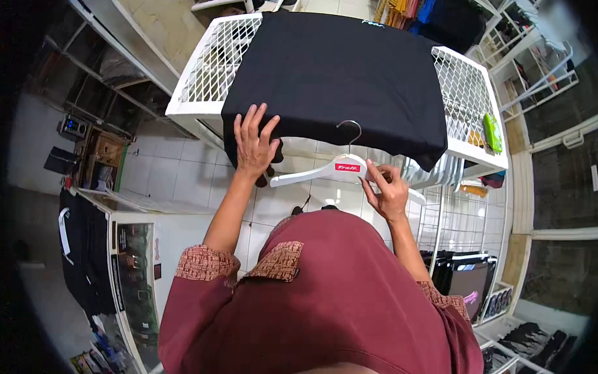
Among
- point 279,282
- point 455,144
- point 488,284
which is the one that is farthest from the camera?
point 488,284

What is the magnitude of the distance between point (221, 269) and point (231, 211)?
131 millimetres

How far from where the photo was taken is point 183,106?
0.423 meters

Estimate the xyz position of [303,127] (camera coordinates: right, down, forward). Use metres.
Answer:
(0.009, -0.122, 0.396)

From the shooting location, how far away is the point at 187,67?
433 millimetres

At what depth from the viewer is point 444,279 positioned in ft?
1.952

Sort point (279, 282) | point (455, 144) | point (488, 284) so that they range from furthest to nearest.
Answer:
point (488, 284), point (455, 144), point (279, 282)

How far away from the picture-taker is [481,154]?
353 millimetres

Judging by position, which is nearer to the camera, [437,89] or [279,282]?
[279,282]

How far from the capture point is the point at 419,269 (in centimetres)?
37.2

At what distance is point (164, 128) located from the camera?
1.554 meters

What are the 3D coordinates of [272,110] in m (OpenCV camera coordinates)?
(-0.056, -0.159, 0.396)

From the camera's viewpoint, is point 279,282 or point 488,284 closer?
point 279,282

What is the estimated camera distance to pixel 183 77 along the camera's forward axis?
0.429m

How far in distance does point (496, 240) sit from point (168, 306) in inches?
71.48

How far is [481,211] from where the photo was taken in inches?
73.84

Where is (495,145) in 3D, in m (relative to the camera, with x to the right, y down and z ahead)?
(0.495, -0.105, 0.312)

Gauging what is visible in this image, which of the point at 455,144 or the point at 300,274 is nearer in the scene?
the point at 300,274

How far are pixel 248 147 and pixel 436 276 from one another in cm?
89.4

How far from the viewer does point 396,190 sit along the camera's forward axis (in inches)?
14.83

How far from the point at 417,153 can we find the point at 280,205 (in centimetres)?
121.6

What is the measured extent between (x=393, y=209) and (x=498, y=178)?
3.288ft

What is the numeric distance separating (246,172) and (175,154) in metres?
1.507
